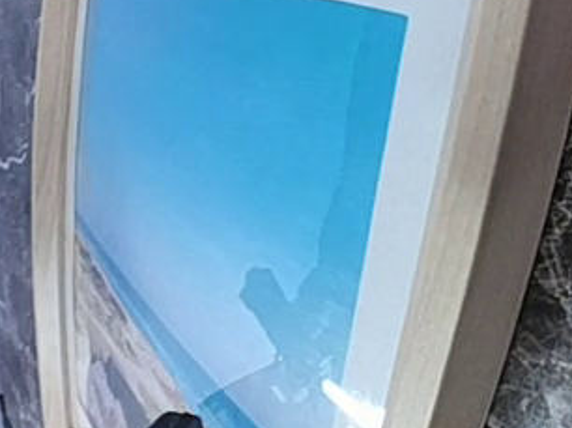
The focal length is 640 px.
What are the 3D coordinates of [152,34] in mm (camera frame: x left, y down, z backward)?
(61, -78, -274)

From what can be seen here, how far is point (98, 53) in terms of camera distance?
337 millimetres

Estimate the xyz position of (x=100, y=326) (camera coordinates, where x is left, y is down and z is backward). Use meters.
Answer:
(0.113, 0.069, -0.377)

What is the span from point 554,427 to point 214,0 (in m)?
0.181

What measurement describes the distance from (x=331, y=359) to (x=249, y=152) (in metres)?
0.074

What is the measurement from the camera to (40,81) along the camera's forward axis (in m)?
0.384

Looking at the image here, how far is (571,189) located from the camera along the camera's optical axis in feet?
0.421

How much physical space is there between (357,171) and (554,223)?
0.188ft

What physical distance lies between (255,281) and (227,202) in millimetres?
31

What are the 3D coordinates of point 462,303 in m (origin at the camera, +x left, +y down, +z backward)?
(-0.035, 0.019, -0.126)

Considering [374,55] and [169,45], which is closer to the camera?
[374,55]

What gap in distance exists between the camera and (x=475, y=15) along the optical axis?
11.4cm

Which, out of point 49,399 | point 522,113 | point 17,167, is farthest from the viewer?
point 17,167

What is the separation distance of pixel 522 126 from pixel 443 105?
0.031 m

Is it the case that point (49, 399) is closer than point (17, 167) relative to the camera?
Yes

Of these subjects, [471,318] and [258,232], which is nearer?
[471,318]

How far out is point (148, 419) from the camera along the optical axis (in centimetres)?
32.9

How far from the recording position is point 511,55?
10.8 cm

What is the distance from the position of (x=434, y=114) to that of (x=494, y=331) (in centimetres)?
5.3

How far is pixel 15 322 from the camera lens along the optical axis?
0.664 meters

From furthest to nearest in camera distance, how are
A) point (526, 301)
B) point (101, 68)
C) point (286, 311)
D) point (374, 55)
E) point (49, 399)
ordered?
1. point (49, 399)
2. point (101, 68)
3. point (286, 311)
4. point (374, 55)
5. point (526, 301)

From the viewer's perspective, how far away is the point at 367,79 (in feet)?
0.542

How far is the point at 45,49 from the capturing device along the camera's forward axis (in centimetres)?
37.6
